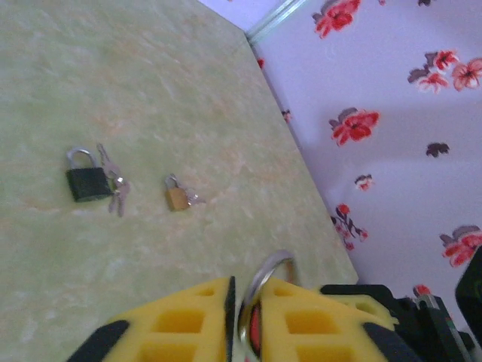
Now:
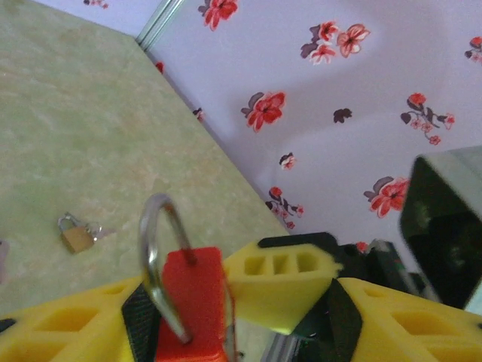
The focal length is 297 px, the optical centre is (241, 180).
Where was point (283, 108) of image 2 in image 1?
[373, 129]
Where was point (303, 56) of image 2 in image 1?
[410, 80]
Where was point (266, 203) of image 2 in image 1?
[331, 218]
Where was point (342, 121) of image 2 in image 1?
[435, 155]
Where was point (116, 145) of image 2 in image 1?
[217, 125]
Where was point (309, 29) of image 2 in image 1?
[424, 55]
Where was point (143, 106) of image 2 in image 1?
[242, 97]
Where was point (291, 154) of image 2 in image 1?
[370, 176]
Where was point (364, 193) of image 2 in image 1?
[441, 236]
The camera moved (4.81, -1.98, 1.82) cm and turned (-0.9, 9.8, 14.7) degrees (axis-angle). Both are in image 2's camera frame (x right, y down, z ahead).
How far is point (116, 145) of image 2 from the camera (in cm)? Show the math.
In image 1: (217, 125)
Lens distortion: small
Corrected for the turn = (217, 125) rotated by (0.9, -9.8, -14.7) degrees = (151, 133)
Shift in x = 151 - 116 = 35 px
Pixels from centre = 151 - 241 = -90 px
Depth = (focal length × move right - pixels from centre × move ahead) / shift = (297 × 4.81 - (-90) × 1.82) / 35 = (1428.57 - (-163.8)) / 35 = 1592.37 / 35 = 45.5 cm
